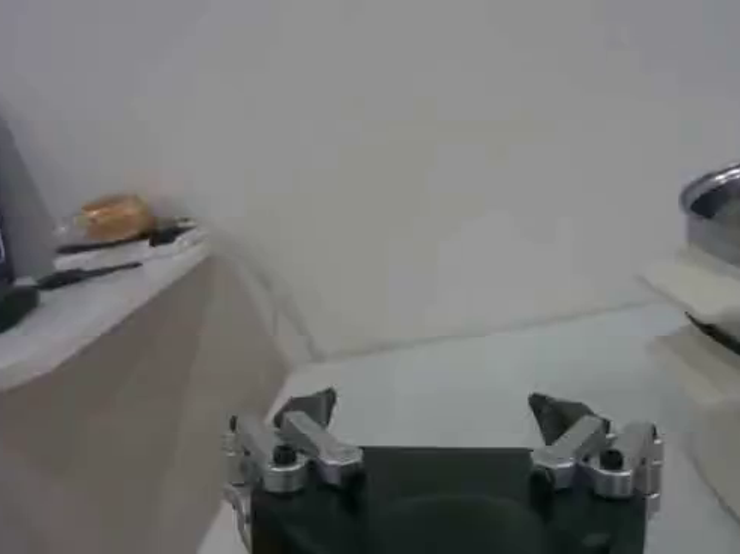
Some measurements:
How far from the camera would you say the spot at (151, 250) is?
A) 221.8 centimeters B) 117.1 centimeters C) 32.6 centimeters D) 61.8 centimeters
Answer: D
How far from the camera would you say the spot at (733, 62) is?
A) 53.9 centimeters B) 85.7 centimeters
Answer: A
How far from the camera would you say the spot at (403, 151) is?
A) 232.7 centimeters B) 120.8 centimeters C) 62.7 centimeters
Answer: C
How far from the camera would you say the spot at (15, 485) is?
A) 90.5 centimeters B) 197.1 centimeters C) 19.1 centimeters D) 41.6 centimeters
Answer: A
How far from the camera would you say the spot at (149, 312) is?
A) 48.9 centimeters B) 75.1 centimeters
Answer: B
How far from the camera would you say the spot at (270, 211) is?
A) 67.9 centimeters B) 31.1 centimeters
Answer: A
